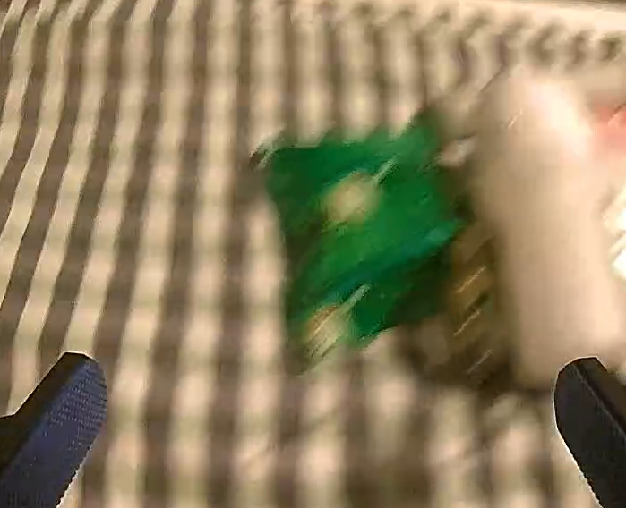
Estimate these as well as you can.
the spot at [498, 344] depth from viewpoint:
15.9 cm
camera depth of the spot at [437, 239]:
16.9 cm
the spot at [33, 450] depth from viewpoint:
8.0 cm
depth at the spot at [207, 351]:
15.9 cm
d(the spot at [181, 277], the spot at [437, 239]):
8.1 cm
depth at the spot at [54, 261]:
17.2 cm
